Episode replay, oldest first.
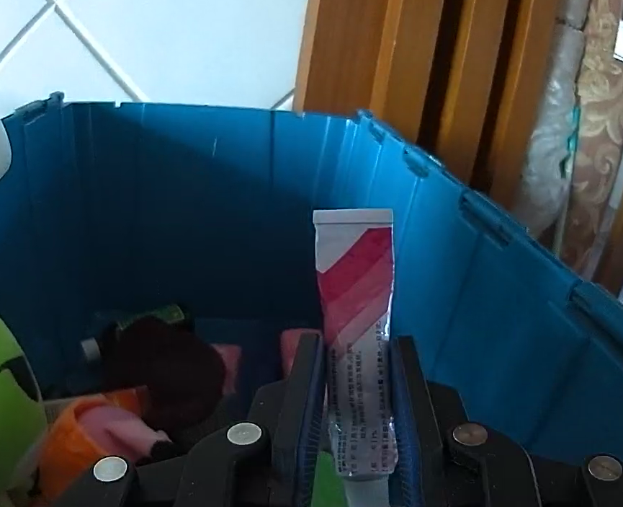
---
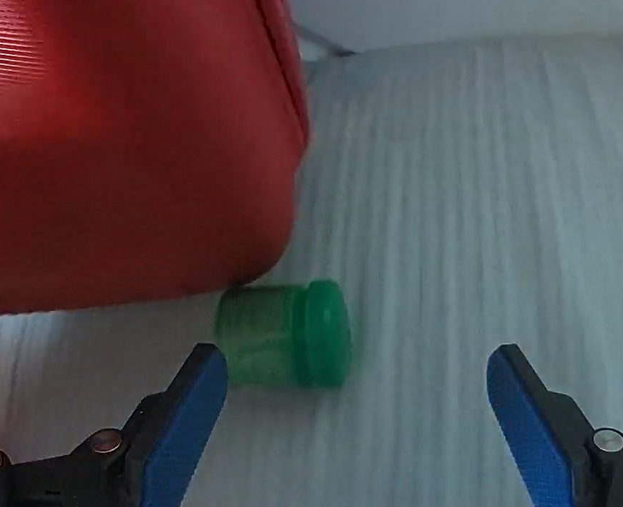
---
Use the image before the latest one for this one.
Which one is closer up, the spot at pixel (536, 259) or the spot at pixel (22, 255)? the spot at pixel (536, 259)
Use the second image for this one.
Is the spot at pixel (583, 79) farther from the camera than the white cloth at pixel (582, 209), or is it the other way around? the spot at pixel (583, 79)
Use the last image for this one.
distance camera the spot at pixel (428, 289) 0.223 m
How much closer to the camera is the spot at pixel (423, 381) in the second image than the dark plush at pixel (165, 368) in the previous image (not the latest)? 0.196 m
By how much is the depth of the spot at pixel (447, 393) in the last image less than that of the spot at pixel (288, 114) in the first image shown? 0.329 m
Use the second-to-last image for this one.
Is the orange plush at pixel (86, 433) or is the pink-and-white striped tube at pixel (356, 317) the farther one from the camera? the orange plush
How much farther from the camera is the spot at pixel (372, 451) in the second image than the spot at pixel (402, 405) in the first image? 0.098 m
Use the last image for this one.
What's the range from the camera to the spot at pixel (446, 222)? 0.239 m
